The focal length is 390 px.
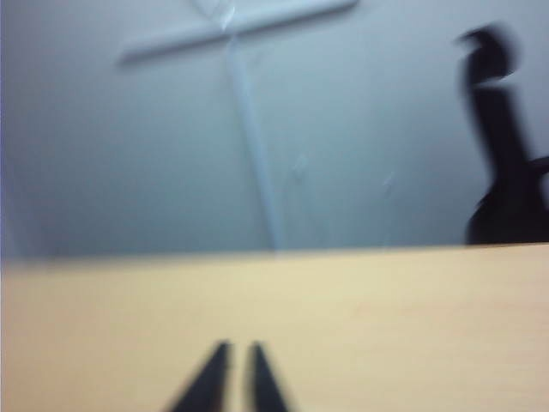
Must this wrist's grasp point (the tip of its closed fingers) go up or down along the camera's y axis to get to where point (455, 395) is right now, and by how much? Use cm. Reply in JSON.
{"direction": "down", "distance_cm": 16.0}

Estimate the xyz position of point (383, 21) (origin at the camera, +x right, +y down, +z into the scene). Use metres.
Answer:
(0.429, -0.758, 1.625)

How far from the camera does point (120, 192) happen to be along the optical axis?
2028 mm

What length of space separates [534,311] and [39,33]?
216.9 centimetres

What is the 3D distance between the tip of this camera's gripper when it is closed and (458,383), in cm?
41.1

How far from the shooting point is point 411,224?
75.50 inches

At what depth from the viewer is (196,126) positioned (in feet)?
6.142

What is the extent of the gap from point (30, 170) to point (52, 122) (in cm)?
30.7

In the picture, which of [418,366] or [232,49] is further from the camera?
[232,49]

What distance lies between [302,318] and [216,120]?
4.711 ft

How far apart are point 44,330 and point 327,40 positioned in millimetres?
1502

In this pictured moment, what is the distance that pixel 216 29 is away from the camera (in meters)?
1.710

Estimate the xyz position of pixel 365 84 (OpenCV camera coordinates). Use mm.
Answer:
(383, -533, 1735)

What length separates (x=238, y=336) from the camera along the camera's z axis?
0.556 metres

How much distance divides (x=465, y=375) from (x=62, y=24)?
6.839 feet

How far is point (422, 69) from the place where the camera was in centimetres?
168.6

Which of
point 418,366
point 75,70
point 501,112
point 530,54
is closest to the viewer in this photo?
point 418,366

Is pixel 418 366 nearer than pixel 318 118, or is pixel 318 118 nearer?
pixel 418 366

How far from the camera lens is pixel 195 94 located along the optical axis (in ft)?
5.989

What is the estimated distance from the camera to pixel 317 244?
2.012 meters

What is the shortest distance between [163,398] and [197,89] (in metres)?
1.574

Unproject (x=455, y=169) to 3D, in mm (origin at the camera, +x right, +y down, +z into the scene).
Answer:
(819, -163, 1817)

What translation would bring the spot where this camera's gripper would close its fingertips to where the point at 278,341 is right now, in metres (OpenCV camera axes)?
(0.007, 0.149, 0.438)

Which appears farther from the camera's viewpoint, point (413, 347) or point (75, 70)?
point (75, 70)

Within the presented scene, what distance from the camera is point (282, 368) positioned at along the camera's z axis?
48.1 cm

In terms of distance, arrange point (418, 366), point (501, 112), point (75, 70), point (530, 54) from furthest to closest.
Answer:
1. point (75, 70)
2. point (530, 54)
3. point (501, 112)
4. point (418, 366)

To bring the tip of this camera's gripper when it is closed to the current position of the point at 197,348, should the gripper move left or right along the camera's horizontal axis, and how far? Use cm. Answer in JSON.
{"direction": "left", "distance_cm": 10.5}
